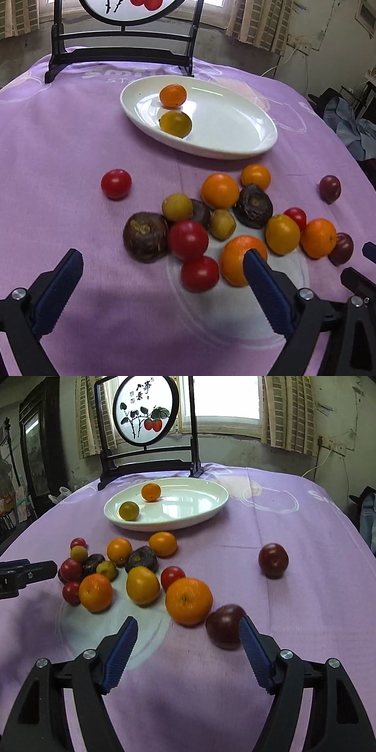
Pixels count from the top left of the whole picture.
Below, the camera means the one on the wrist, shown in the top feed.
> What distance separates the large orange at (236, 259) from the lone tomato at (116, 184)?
12.6cm
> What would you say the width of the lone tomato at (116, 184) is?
3.1cm
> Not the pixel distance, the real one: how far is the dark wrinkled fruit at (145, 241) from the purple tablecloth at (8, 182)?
17.9cm
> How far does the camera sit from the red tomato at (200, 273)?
14.4cm
